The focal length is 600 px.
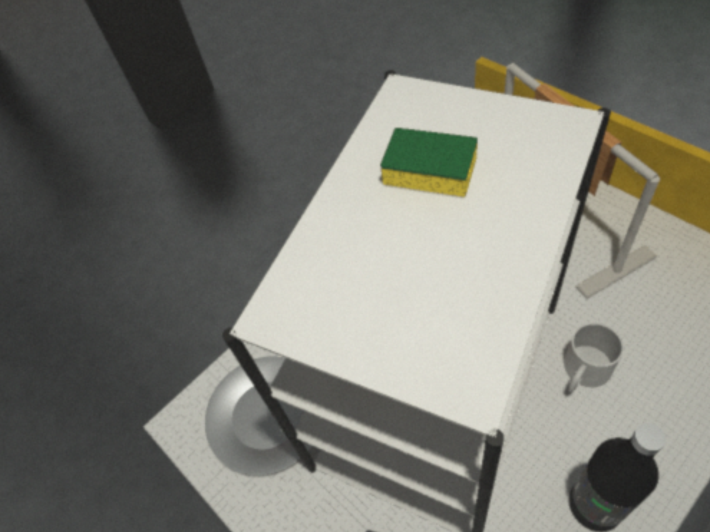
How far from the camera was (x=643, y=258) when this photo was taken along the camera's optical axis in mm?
1121

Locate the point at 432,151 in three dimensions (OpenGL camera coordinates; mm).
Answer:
(86, 128, -672)

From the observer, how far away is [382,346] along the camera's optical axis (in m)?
0.582

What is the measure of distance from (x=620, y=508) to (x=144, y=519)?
1.325 metres

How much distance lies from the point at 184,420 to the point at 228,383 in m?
0.100

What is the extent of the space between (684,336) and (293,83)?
201.7 cm

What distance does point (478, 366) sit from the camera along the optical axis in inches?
21.97

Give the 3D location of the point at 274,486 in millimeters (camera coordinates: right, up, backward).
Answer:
(-131, -358, -980)

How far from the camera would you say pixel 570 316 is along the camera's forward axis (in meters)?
1.087

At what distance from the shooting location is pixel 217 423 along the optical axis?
104.1 centimetres

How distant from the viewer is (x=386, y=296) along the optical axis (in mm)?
613

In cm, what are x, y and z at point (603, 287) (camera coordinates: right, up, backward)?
(44.5, -3.8, -110.0)

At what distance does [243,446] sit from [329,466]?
15.3 cm

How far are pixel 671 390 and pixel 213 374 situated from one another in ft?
2.563

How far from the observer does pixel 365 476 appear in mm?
967

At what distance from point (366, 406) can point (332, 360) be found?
0.507 ft

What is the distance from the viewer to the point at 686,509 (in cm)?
89.2

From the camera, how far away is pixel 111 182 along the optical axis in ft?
7.955
